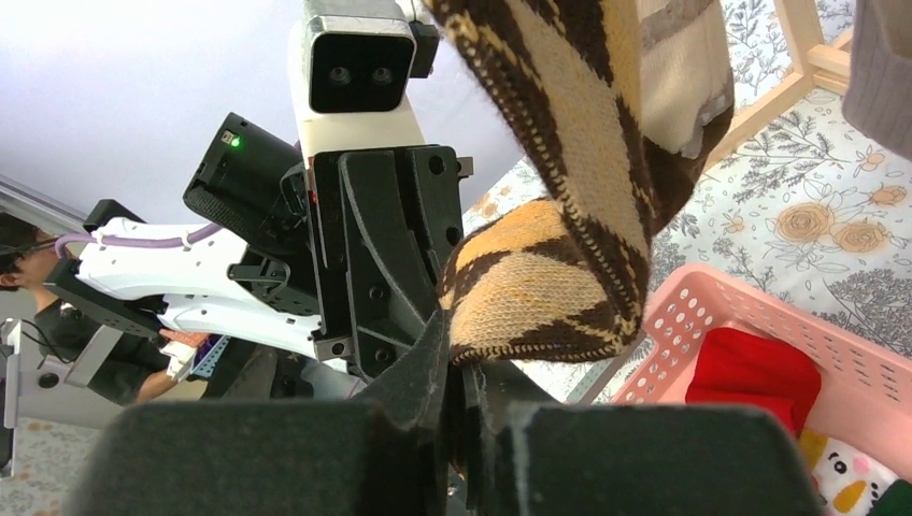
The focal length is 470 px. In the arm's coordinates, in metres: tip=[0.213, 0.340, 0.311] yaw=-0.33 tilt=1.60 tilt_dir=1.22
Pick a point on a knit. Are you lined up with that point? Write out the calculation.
Knit: pixel (545, 274)
Going straight down, the gripper lands at: (753, 507)
Error right in the image ≈ 0.046 m (as if seen from straight overhead; perspective puts the point's pixel left of the landing spot)
Error up in the image ≈ -0.020 m (as if seen from straight overhead; perspective puts the point's pixel above the landing spot)
Image right, in the arm's axes = (cos(yaw), sin(yaw)) = (cos(-0.33), sin(-0.33)) = (0.946, -0.324)
Image up, in the arm's axes = (-sin(yaw), cos(yaw)) = (0.324, 0.946)
Move = error right * image right + error up * image up = 0.046 * (0.946, -0.324) + (-0.020) * (0.324, 0.946) = (0.037, -0.034) m
Goal = tip + move = (0.213, 0.340) + (0.037, -0.034) = (0.250, 0.306) m
Distance to move = sqrt(0.037^2 + (-0.034)^2) = 0.050 m
Lined up (within 0.02 m)? 0.050 >= 0.02, so no
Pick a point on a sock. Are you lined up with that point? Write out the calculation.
Sock: pixel (755, 371)
Going straight down, the gripper lands at: (753, 507)
Error right in the image ≈ 0.039 m
Error up in the image ≈ 0.082 m
Image right, in the arm's axes = (cos(yaw), sin(yaw)) = (cos(-0.33), sin(-0.33)) = (0.946, -0.324)
Image up, in the arm's axes = (-sin(yaw), cos(yaw)) = (0.324, 0.946)
Move = error right * image right + error up * image up = 0.039 * (0.946, -0.324) + 0.082 * (0.324, 0.946) = (0.063, 0.065) m
Goal = tip + move = (0.213, 0.340) + (0.063, 0.065) = (0.276, 0.405) m
Distance to move = sqrt(0.063^2 + 0.065^2) = 0.091 m
Lined up (within 0.02 m)? 0.091 >= 0.02, so no
